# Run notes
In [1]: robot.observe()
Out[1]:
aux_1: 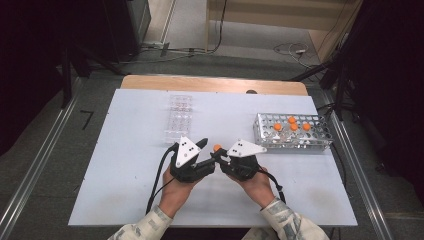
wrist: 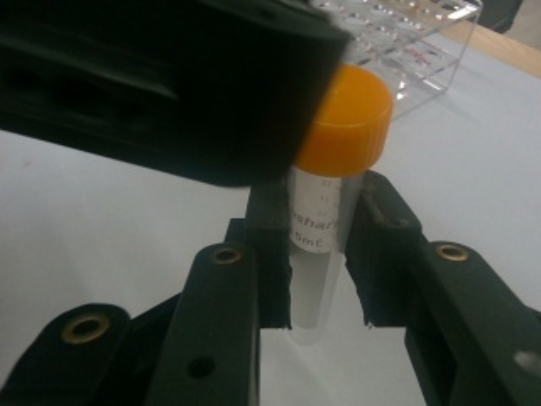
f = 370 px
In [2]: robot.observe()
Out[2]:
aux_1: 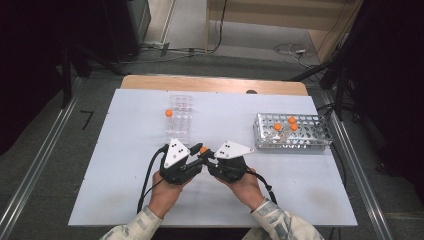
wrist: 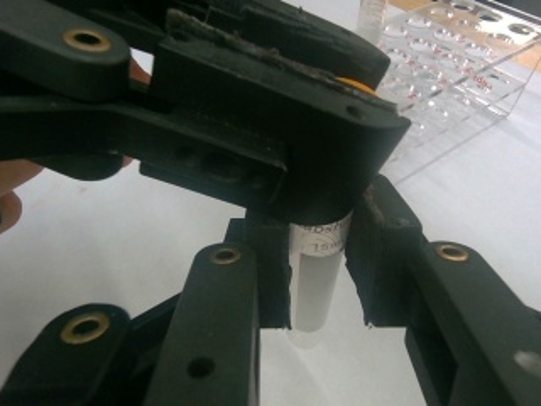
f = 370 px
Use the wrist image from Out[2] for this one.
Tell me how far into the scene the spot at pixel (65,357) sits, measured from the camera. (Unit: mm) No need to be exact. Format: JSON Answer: {"estimate_mm": 62}
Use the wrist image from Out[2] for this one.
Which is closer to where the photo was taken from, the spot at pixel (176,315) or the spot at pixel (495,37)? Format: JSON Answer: {"estimate": "spot at pixel (176,315)"}
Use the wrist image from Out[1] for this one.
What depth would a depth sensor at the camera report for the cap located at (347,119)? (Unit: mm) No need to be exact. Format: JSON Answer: {"estimate_mm": 62}
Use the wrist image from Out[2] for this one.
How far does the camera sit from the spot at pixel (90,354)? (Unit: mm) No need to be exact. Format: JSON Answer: {"estimate_mm": 62}
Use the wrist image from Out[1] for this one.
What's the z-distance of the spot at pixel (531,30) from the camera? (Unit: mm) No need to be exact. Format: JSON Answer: {"estimate_mm": 1859}
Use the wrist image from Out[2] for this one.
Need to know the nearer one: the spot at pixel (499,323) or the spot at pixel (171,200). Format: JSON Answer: {"estimate": "spot at pixel (499,323)"}
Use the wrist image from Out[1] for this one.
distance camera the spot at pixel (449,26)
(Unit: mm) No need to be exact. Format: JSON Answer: {"estimate_mm": 240}
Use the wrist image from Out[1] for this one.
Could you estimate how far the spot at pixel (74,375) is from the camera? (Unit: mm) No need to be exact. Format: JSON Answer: {"estimate_mm": 52}
